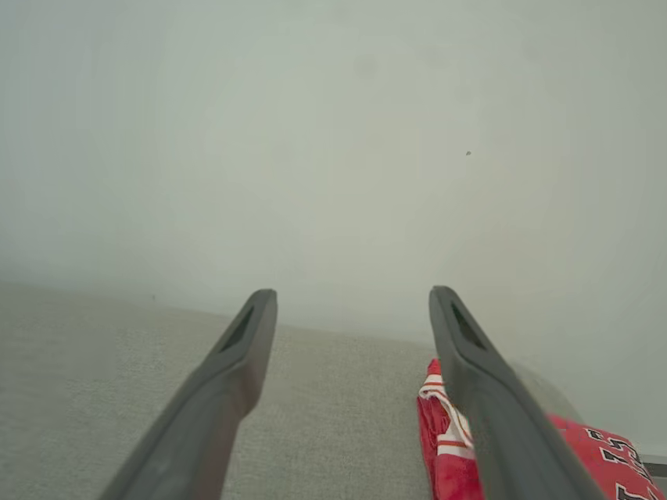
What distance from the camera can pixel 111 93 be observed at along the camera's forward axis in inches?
20.10

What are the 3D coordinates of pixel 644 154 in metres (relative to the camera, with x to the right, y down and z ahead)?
(0.418, -0.131, 0.489)

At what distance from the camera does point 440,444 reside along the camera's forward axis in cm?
25.0

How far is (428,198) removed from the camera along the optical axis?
0.53m

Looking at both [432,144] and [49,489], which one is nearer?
[49,489]

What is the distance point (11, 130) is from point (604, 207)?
802 mm

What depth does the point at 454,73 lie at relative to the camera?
47.7cm

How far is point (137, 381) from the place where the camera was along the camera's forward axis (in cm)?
29.7

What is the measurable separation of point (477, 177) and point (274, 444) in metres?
0.42

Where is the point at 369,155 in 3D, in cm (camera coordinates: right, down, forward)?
(4.8, -12.2, 51.4)

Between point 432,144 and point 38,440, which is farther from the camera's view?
point 432,144

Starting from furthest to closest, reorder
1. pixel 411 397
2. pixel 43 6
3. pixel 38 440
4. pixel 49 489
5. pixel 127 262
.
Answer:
1. pixel 127 262
2. pixel 43 6
3. pixel 411 397
4. pixel 38 440
5. pixel 49 489

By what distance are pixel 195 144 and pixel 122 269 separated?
0.22 metres

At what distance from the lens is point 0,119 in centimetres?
53.0

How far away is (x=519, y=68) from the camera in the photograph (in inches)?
18.51

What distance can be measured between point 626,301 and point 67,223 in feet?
2.75

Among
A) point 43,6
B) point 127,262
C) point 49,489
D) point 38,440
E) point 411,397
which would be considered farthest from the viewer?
point 127,262

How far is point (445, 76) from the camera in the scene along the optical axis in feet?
1.57

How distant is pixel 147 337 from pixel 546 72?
0.54 meters

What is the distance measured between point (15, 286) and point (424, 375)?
42.6 cm

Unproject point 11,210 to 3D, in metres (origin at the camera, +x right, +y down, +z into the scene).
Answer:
(-0.450, -0.054, 0.570)

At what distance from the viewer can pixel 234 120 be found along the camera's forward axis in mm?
511

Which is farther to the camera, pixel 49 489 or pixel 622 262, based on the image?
pixel 622 262
